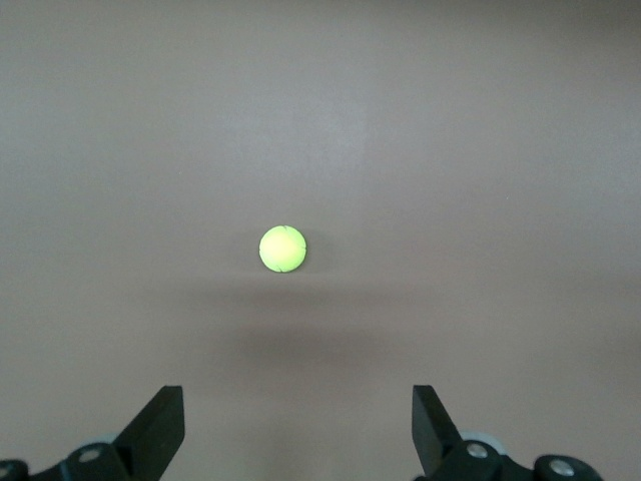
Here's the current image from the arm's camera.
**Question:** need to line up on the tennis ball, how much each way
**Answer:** 4.5 cm left and 2.5 cm up, then it's aligned.

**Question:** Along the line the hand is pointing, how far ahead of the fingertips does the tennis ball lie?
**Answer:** I'd say 37.6 cm.

